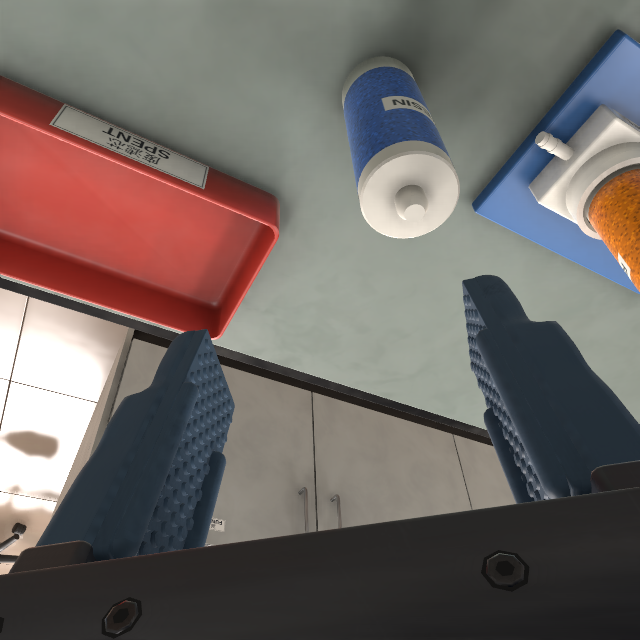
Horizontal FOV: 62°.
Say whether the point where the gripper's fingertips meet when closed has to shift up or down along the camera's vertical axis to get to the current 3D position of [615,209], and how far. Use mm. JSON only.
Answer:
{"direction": "up", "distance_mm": 70}

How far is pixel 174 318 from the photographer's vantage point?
16.06 inches

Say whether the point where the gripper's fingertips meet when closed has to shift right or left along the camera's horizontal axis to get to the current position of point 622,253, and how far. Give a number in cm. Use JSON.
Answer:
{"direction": "right", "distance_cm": 15.9}

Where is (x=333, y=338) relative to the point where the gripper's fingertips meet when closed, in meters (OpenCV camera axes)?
(0.006, 0.009, 0.322)

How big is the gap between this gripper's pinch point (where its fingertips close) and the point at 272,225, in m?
0.205

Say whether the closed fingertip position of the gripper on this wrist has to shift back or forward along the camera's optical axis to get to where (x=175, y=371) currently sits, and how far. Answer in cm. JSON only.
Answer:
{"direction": "back", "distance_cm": 2.1}

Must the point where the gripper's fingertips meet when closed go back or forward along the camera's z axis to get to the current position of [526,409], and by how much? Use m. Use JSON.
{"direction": "back", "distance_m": 0.061}

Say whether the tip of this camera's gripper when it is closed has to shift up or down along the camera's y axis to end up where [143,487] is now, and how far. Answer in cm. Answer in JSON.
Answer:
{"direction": "down", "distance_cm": 2.3}

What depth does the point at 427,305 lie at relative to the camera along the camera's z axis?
452 millimetres

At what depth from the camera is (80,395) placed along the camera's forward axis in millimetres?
1867

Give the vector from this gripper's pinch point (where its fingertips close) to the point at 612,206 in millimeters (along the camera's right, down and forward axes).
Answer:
(160, -72, 149)

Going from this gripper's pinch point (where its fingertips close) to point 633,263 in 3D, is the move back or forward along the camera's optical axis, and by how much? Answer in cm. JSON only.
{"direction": "forward", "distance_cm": 12.9}

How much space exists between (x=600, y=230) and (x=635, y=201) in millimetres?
27

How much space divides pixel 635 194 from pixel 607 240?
2.8 centimetres

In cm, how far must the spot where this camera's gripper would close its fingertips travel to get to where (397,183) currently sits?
11.0

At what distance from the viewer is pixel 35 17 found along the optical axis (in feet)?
0.951

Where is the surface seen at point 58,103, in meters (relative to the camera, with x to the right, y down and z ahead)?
(-0.154, -0.128, 0.315)

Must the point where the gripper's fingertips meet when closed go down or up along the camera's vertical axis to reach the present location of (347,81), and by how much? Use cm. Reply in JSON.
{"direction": "up", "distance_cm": 14.7}

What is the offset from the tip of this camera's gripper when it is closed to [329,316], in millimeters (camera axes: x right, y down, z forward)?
(2, -11, 303)

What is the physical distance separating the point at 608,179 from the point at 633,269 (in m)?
0.063
